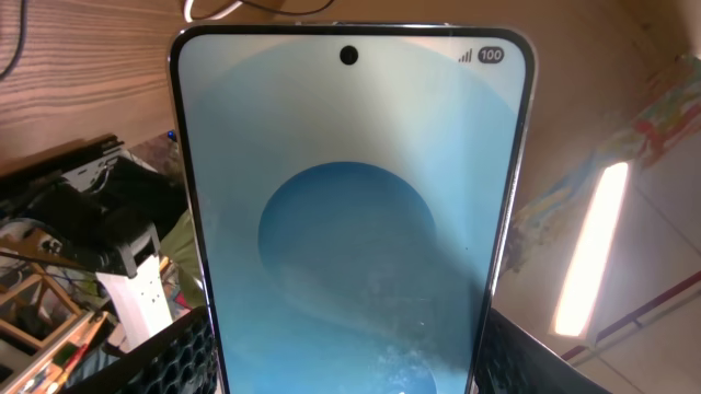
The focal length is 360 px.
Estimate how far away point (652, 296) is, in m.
1.977
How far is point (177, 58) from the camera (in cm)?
7.0
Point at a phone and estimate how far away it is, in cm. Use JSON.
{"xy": [352, 122], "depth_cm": 7.5}
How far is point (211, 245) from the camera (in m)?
0.085
